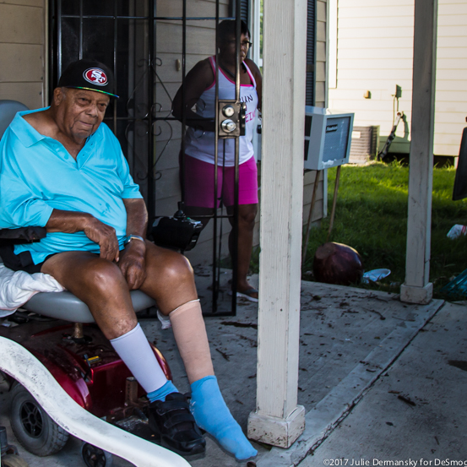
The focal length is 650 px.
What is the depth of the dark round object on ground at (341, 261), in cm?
417.2
